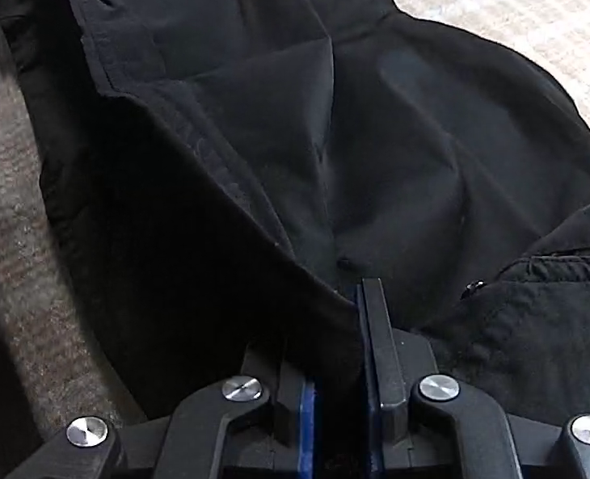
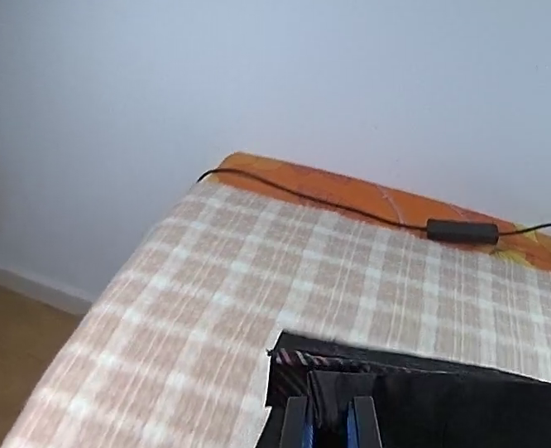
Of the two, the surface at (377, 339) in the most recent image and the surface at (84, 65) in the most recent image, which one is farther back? The surface at (84, 65) in the most recent image
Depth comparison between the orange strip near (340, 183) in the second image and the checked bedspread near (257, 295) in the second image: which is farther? The orange strip
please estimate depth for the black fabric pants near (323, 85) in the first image Approximately 21.4 centimeters
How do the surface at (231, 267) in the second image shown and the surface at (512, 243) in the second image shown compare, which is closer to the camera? The surface at (231, 267) in the second image shown
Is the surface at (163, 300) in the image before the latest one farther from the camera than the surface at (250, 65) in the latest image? No
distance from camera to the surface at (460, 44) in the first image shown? Approximately 25.1 centimeters
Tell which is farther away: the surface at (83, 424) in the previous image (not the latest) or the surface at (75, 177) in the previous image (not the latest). The surface at (75, 177) in the previous image (not the latest)
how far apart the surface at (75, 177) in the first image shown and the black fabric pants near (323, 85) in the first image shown Approximately 11.7 centimeters
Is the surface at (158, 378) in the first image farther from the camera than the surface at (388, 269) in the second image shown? No
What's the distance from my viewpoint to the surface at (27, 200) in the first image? Approximately 21.0 centimeters
